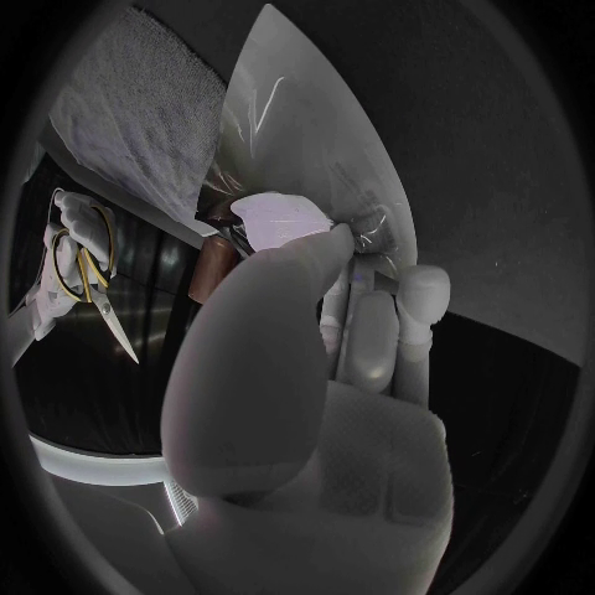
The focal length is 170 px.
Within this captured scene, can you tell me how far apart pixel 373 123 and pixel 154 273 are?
126.5 centimetres

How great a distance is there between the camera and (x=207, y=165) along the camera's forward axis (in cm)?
9.5

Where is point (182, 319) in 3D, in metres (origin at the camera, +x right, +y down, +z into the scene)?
(-0.931, 0.133, 1.135)

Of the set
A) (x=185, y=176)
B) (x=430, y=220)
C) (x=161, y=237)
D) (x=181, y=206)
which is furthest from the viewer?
(x=161, y=237)

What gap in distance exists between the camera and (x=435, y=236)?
0.080m

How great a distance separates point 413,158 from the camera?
4.9cm

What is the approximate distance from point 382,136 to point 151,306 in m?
1.343

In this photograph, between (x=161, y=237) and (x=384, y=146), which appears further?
(x=161, y=237)

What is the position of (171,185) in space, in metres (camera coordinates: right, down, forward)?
(-0.139, -0.098, 0.133)

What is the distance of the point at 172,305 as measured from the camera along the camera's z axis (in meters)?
1.029

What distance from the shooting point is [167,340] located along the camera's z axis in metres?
1.054

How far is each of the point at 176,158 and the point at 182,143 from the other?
2.3 centimetres

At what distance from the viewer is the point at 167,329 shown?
103.4 centimetres

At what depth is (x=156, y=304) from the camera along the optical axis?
91.0 centimetres

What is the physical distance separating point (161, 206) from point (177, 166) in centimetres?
16.7

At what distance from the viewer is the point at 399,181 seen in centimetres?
6.3
